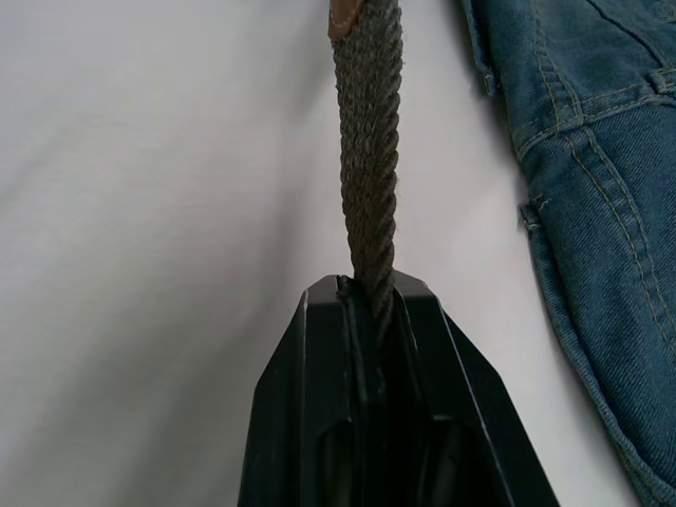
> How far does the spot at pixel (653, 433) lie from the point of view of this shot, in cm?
Around 15.8 centimeters.
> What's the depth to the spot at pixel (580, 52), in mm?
Roughly 212 millimeters.
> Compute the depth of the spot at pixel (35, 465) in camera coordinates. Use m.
Close to 0.107 meters.
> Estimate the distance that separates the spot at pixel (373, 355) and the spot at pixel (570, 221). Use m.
Close to 0.158 meters.
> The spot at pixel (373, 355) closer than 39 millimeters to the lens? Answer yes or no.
no
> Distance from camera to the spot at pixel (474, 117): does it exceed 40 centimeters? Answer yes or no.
no
